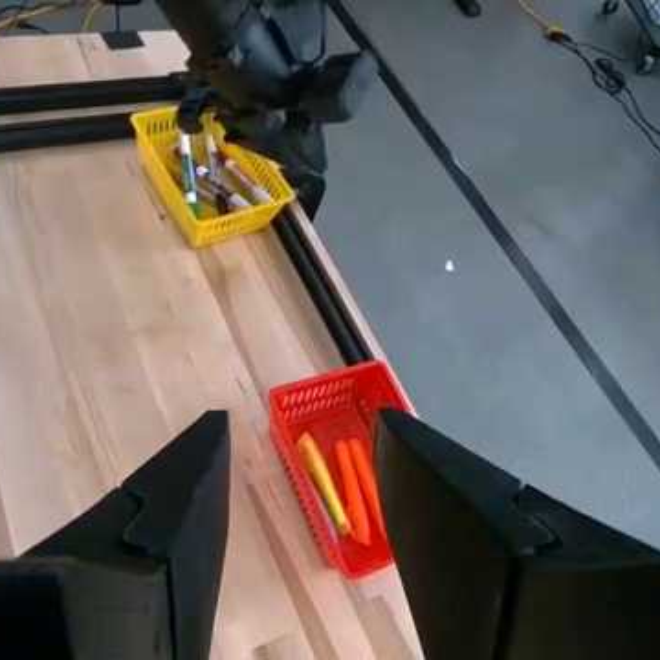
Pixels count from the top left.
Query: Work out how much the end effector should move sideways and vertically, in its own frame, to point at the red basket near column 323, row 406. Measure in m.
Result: Shift 0.053 m to the right and 0.190 m down.
